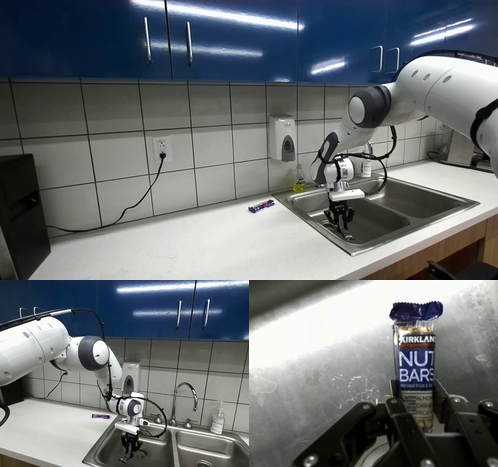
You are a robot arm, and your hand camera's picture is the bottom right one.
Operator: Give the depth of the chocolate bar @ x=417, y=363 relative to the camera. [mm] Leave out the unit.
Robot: 151
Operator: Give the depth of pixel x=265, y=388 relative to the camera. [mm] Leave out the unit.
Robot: 237
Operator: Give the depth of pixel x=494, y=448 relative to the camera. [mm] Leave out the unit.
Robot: 75
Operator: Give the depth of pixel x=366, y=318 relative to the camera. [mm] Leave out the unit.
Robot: 216
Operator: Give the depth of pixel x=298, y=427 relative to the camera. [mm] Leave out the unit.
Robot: 239
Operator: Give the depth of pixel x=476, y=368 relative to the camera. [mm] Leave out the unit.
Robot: 208
